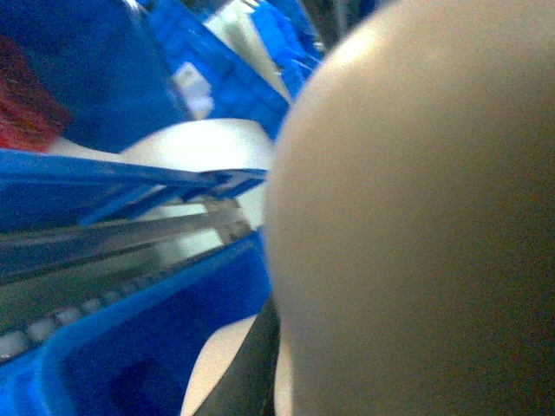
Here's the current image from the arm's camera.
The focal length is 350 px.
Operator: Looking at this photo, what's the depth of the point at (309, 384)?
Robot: 65 mm
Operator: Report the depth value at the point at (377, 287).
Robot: 55 mm
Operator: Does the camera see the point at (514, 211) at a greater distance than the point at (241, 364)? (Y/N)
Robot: N
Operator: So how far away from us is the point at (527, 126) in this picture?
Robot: 49 mm
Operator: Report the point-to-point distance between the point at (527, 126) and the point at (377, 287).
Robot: 32 mm
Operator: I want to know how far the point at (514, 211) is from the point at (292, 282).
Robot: 37 mm
